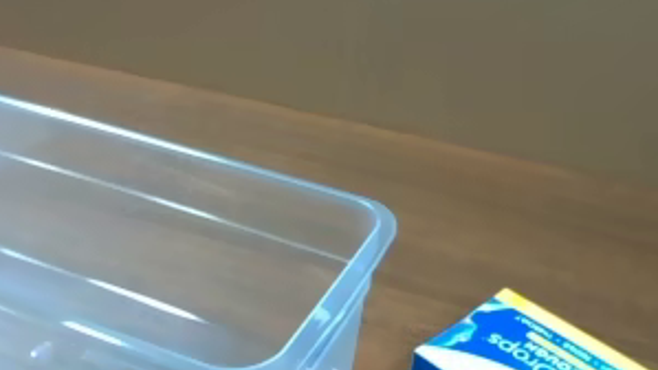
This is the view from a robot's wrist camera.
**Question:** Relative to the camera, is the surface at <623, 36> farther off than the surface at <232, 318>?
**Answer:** yep

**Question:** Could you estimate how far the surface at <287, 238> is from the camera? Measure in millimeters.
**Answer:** 348 mm

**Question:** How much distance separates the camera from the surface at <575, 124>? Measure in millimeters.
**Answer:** 588 mm

